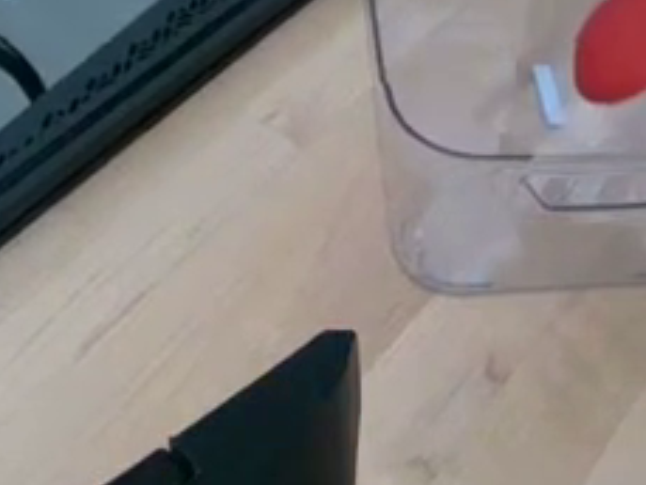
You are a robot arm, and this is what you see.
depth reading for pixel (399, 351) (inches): 15
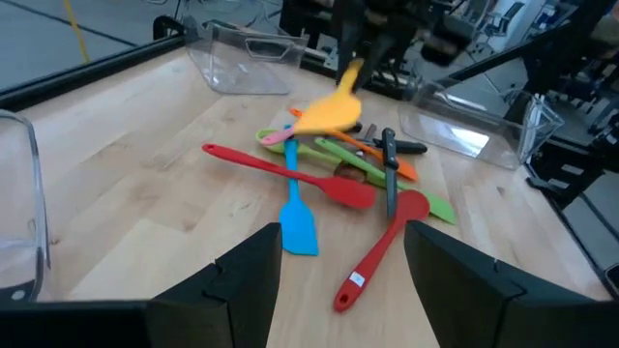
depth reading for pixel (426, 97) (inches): 23
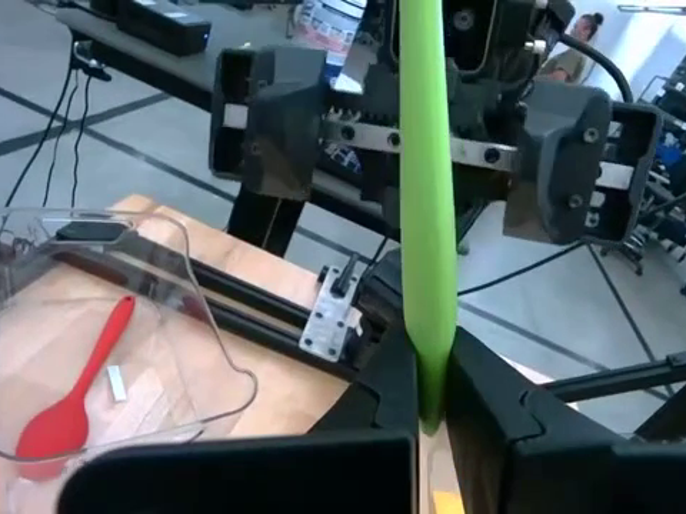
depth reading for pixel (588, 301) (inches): 121
